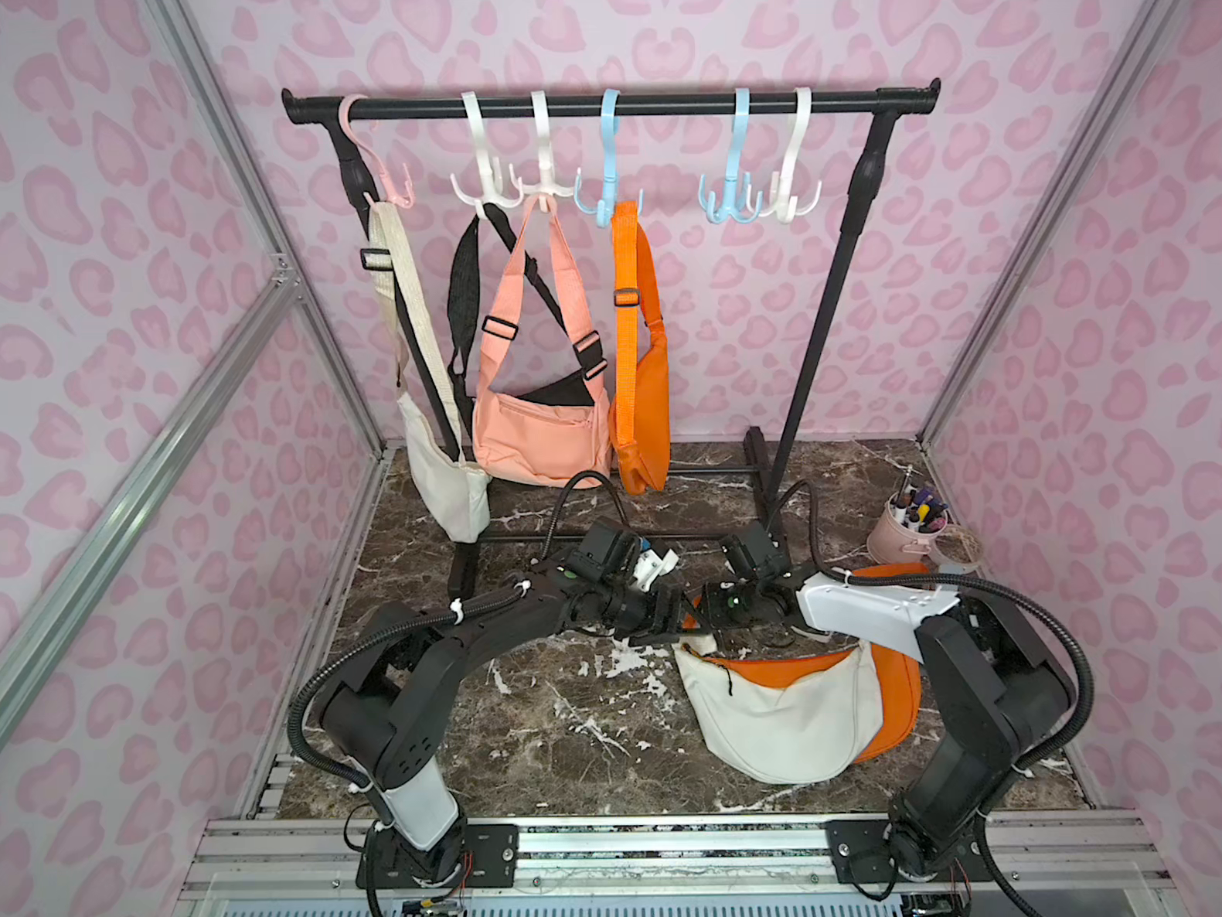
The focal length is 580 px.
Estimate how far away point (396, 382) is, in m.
0.89
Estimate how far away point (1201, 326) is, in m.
0.69
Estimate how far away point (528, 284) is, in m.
0.75
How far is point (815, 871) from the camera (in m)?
0.74
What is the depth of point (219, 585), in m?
0.82
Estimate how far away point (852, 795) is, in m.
0.80
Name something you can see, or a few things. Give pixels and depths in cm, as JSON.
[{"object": "black garment rack", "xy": [334, 112], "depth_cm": 58.4}, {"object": "pink plastic hook", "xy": [344, 104], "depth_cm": 58.0}]
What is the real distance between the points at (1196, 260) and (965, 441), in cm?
49.1
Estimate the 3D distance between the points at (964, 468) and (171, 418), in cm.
132.7
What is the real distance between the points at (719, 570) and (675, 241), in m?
0.56
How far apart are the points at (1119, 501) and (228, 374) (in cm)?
123.6
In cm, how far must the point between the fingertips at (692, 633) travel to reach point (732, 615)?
6.4
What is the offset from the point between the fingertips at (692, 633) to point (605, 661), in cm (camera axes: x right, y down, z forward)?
-12.8, 6.7, 9.2
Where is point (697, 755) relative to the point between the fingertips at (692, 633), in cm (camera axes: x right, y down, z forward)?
0.7, 17.6, 0.2
